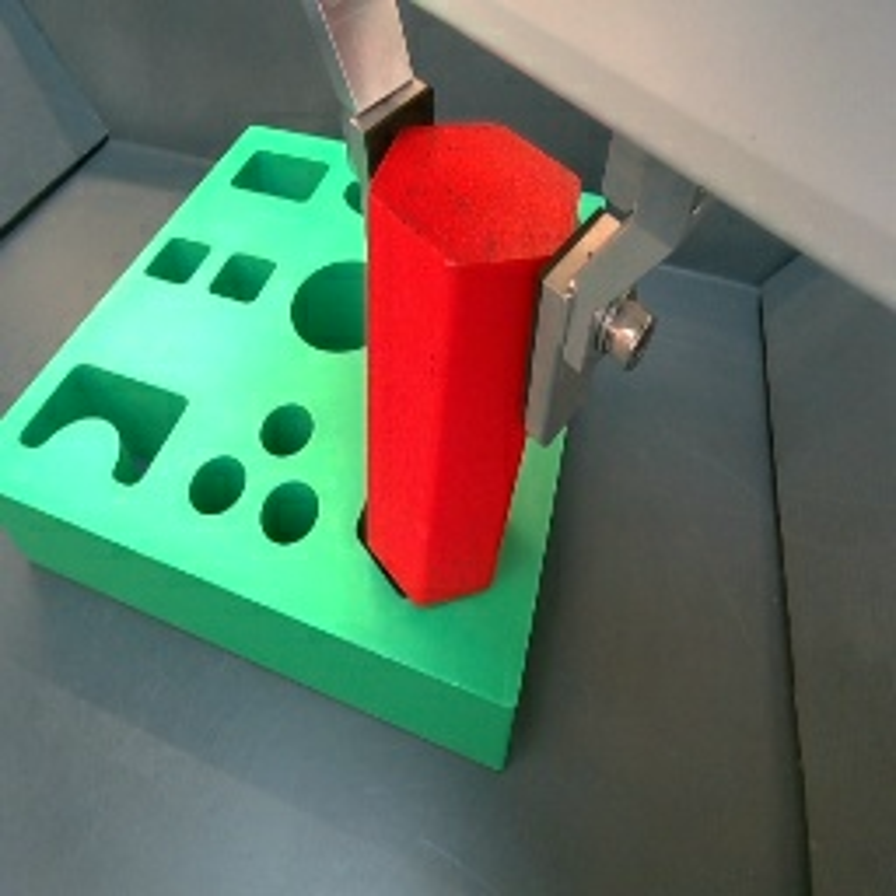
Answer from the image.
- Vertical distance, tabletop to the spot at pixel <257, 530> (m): 0.049
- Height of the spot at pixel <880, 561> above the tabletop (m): 0.036
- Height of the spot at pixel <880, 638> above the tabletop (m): 0.032
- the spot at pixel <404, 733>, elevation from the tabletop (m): 0.000
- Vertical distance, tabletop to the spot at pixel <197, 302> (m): 0.049
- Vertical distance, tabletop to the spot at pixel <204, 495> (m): 0.039
